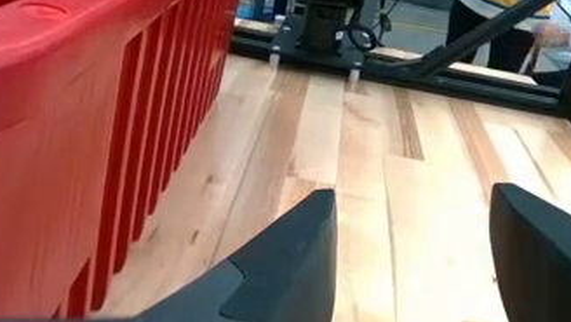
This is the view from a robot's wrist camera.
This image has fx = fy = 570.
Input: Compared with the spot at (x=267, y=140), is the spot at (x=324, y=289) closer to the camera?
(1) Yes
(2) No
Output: 1
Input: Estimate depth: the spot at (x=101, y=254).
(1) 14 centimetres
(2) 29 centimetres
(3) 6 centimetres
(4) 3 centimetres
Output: 2
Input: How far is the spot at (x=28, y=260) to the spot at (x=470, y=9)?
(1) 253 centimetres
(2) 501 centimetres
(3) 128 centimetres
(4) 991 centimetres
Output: 1
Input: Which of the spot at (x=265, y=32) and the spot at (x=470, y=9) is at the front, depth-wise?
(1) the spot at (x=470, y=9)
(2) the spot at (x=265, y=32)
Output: 2
